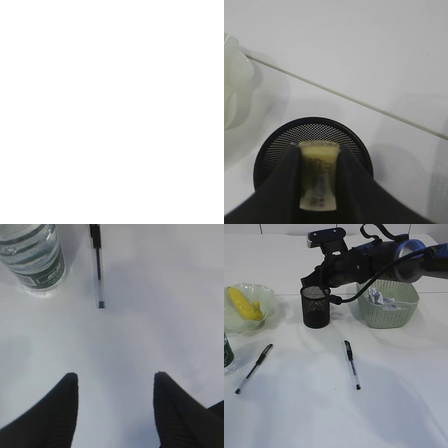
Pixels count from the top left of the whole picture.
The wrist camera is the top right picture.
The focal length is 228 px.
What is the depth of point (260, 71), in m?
0.366
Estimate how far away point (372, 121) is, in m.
0.306
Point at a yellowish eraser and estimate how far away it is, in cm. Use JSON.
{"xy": [318, 175], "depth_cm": 10.7}
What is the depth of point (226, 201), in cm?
24.7
